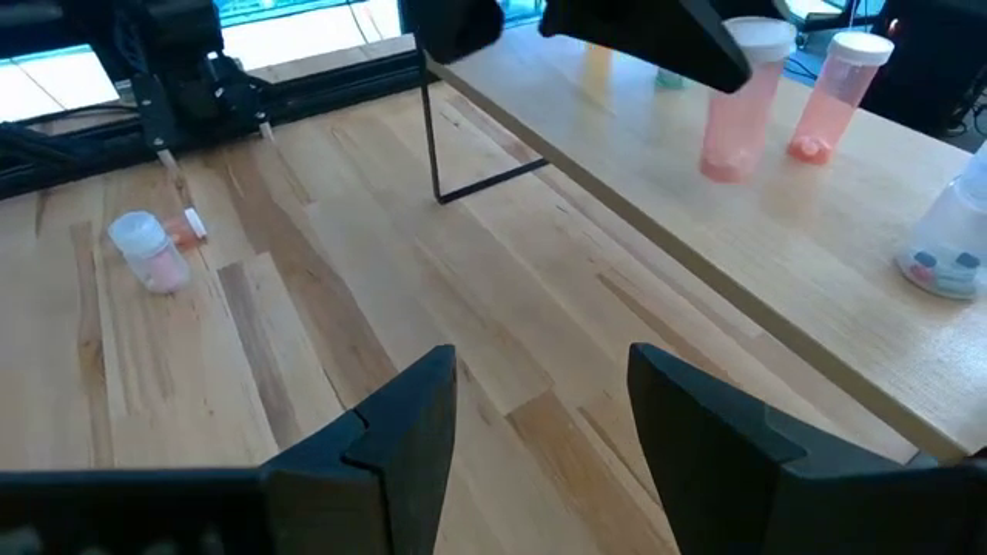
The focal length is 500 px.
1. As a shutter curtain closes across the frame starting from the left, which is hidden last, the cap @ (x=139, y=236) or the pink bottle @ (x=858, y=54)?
The pink bottle
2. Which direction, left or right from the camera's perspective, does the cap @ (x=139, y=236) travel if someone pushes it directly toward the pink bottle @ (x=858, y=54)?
Right
